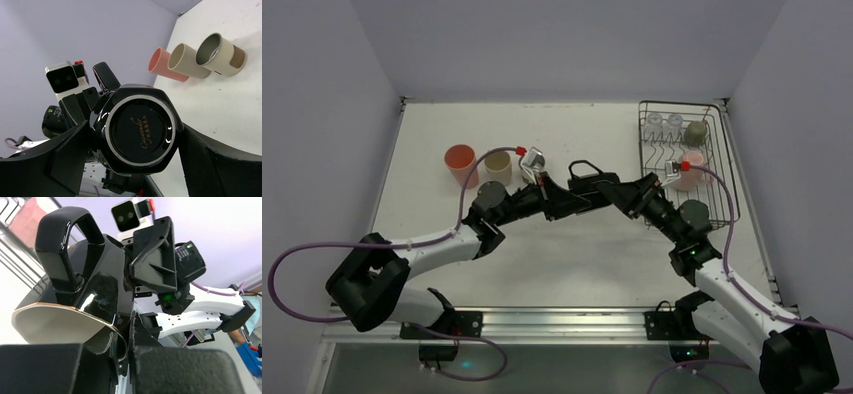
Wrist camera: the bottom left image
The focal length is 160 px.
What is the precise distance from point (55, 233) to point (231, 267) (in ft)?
2.421

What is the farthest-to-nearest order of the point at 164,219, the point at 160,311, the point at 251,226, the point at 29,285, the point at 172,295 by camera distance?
the point at 160,311 > the point at 251,226 > the point at 29,285 > the point at 172,295 > the point at 164,219

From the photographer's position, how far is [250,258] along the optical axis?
637 mm

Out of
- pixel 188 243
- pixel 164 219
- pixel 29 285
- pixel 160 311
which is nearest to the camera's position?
pixel 164 219

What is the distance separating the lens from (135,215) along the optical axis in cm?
24.9

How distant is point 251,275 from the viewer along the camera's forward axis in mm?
675

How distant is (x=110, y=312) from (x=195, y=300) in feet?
0.971

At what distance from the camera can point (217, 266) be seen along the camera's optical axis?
664 millimetres

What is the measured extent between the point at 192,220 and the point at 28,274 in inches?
21.98

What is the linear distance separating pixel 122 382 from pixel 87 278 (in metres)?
0.422

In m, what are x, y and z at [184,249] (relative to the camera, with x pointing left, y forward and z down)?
(-0.089, 0.279, -0.083)

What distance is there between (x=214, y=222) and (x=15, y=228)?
2.045 ft

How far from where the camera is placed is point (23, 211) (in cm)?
37.0

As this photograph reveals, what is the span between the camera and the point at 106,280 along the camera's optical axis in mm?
127

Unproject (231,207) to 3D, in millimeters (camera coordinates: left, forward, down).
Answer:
(-340, 547, -310)

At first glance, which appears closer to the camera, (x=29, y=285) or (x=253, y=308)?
(x=29, y=285)

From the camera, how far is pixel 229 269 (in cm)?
66.8

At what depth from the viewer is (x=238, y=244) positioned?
611 millimetres

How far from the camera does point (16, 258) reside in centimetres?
39.4

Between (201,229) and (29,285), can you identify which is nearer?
(29,285)

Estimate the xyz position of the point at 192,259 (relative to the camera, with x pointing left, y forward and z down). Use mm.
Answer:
(-101, 275, -65)

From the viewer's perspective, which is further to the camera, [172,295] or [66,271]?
[172,295]

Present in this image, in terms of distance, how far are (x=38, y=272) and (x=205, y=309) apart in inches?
17.76
